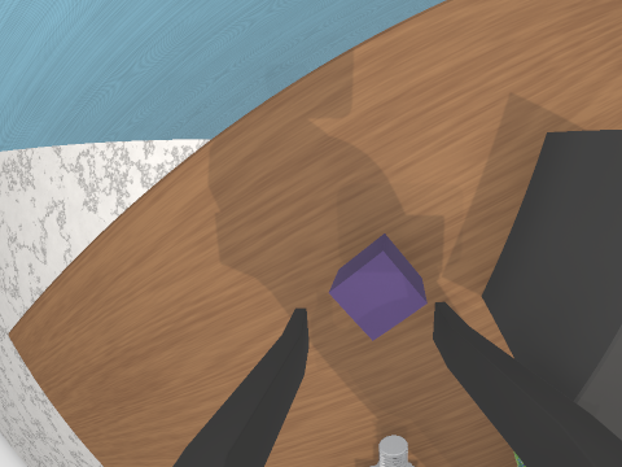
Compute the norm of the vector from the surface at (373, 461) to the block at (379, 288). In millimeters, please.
about 137 mm
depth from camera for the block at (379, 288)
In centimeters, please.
about 13.3 cm
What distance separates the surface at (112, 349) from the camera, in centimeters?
about 21.6 cm
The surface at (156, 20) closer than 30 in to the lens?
yes
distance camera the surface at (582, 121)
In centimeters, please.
about 12.2 cm
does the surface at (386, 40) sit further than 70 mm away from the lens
yes
